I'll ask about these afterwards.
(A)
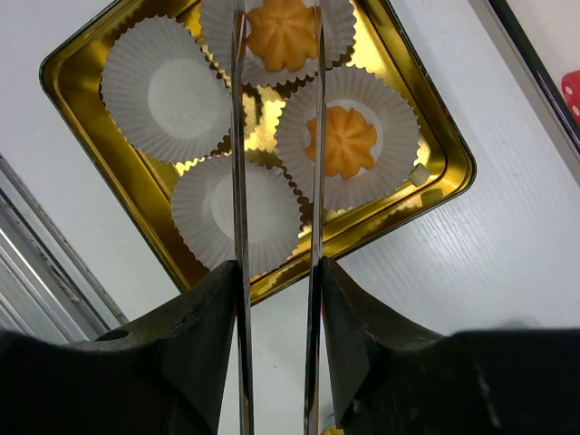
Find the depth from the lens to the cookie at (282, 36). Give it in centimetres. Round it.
The camera is 21 cm from the cookie at (282, 36).
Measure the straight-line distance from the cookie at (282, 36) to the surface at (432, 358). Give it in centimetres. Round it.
Around 21 cm, point to point.
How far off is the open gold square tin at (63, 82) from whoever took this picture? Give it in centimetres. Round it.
Looks like 20 cm.
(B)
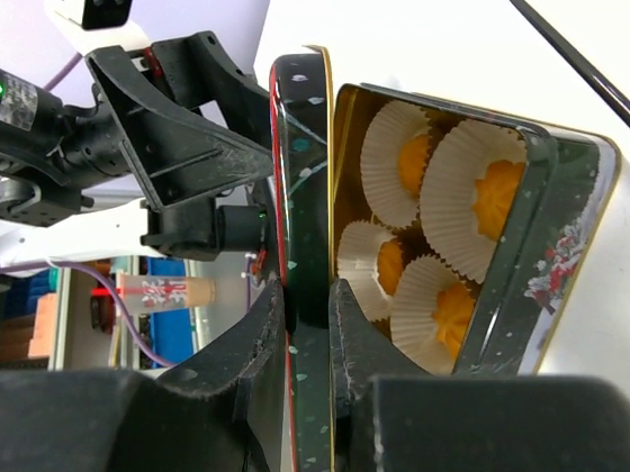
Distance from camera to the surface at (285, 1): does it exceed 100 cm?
No
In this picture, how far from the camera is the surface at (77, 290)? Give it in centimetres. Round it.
214 cm.
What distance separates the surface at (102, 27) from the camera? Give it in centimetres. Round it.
29 cm, roughly.
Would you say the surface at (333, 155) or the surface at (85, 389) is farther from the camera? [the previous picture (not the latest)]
The surface at (333, 155) is the farther one.
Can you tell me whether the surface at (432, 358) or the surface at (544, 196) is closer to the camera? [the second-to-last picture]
Pretty sure it's the surface at (432, 358).
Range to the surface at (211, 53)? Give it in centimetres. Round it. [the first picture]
Roughly 21 cm from the viewpoint.
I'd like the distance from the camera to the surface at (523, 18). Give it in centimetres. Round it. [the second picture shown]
Close to 22 cm.
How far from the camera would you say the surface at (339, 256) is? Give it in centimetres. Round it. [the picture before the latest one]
Approximately 19 cm.
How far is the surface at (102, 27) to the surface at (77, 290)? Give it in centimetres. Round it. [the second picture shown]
Close to 215 cm.
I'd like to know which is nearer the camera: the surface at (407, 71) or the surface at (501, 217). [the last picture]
The surface at (501, 217), by the look of it.
